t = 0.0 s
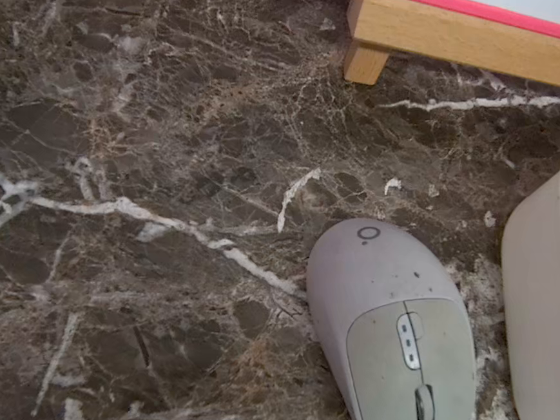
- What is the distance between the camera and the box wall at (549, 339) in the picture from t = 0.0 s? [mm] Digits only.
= 171
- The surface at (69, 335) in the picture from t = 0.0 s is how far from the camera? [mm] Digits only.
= 190
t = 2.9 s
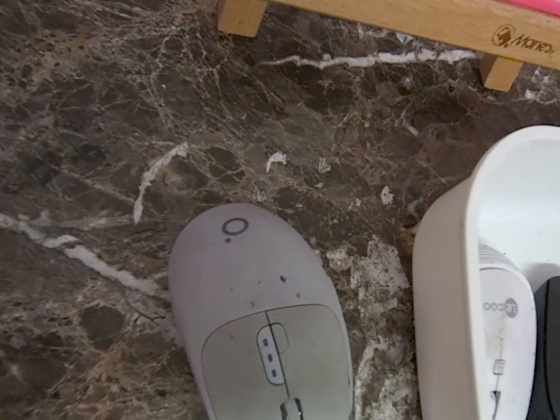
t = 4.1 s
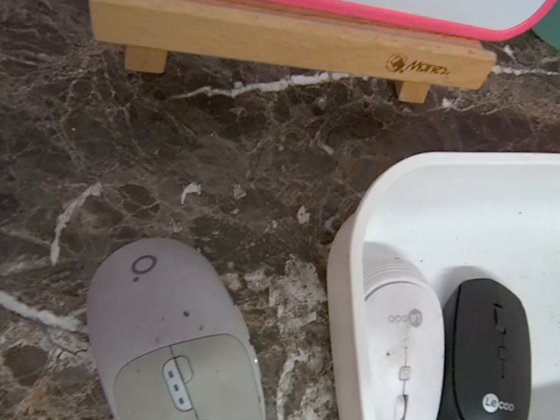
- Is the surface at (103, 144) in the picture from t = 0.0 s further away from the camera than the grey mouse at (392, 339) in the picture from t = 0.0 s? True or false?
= true
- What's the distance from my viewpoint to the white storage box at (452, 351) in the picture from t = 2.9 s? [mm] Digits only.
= 160
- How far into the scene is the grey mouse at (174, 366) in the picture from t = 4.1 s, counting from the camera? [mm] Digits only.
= 177
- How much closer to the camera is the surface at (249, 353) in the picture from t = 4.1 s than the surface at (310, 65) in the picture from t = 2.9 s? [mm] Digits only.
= 44
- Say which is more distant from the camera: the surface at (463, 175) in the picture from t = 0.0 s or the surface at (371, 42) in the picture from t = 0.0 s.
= surface at (463, 175) in the picture from t = 0.0 s
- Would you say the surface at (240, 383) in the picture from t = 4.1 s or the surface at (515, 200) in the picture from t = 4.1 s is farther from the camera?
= surface at (515, 200) in the picture from t = 4.1 s
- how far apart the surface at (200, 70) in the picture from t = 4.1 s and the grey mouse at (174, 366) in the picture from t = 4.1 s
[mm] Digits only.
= 147
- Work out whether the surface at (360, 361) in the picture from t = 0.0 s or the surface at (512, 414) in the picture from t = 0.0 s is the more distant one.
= surface at (512, 414) in the picture from t = 0.0 s
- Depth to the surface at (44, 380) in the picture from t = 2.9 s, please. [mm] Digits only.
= 175
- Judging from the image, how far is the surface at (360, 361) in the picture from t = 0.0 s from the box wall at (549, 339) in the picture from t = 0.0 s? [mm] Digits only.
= 84
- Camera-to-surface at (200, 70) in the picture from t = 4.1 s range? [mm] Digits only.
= 247
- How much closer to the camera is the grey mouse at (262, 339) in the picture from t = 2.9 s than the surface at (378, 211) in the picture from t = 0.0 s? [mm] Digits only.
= 73
